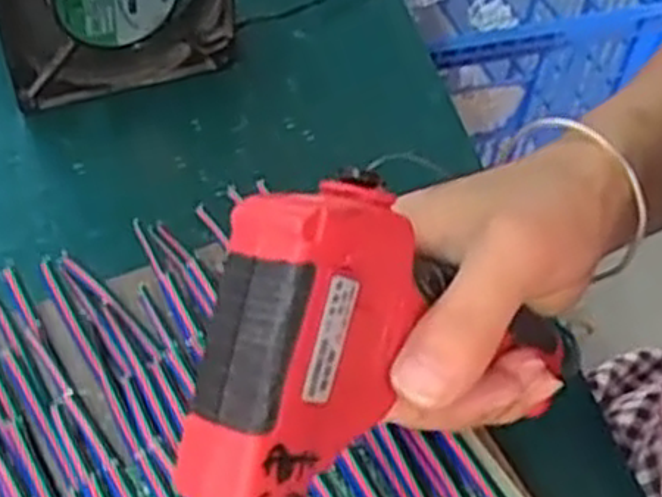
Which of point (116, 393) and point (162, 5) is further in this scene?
point (162, 5)

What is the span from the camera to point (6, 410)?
343 mm

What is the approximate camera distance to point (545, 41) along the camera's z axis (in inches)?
42.68

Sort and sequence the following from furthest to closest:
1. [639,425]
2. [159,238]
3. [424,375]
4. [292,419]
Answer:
[639,425], [159,238], [424,375], [292,419]

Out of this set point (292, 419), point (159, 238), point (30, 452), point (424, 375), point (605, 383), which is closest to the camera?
point (292, 419)

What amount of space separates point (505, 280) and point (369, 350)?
1.74 inches

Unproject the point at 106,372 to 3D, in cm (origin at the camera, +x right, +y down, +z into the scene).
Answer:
(-8.4, 4.7, 36.3)

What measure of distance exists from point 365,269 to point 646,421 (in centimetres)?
27.9

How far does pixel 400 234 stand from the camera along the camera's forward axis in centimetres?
27.2

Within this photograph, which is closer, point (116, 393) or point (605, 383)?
point (116, 393)

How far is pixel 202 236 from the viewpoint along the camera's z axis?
0.453 meters

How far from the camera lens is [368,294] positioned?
0.861 ft

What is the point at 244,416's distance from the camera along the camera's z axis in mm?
241

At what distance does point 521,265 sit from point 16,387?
18.8 centimetres

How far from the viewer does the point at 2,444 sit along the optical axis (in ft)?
1.091

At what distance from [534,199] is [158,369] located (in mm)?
150

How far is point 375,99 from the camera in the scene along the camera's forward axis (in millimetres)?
533

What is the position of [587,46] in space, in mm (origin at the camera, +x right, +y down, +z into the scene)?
(280, -222, 1121)

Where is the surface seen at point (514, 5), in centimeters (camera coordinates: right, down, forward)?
(24.7, -33.2, 138.3)

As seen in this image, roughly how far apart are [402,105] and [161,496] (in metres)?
0.276

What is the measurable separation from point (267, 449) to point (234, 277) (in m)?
0.044

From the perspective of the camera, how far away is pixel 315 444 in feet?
0.834

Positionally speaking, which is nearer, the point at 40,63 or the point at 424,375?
the point at 424,375
